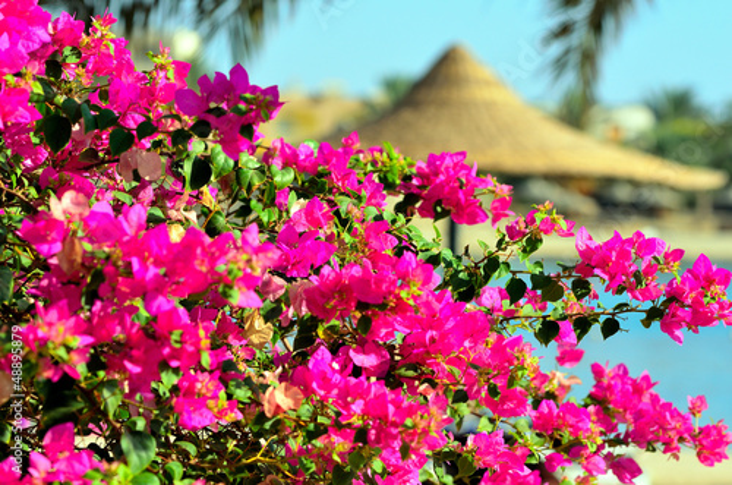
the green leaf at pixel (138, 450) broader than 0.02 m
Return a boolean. True
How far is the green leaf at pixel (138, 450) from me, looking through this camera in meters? 1.66 m
